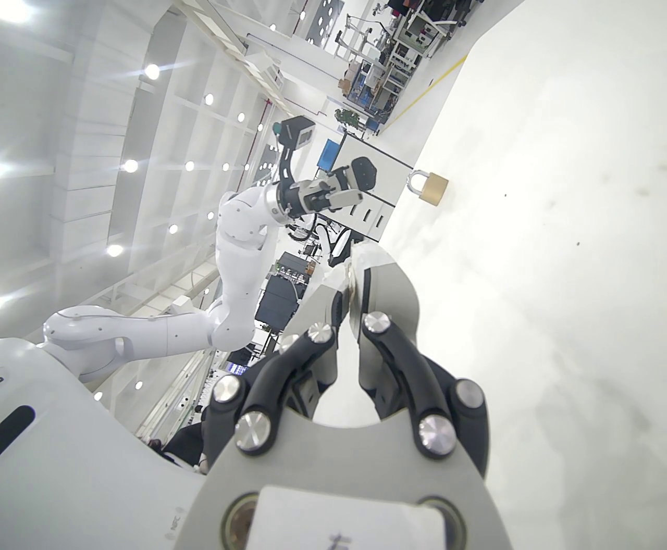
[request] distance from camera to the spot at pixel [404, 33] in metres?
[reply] 3.88
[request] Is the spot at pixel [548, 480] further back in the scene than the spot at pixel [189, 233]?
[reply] no
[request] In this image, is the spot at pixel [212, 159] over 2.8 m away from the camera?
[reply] yes
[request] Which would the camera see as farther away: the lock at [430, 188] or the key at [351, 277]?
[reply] lock
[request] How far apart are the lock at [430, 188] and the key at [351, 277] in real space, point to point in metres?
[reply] 0.34
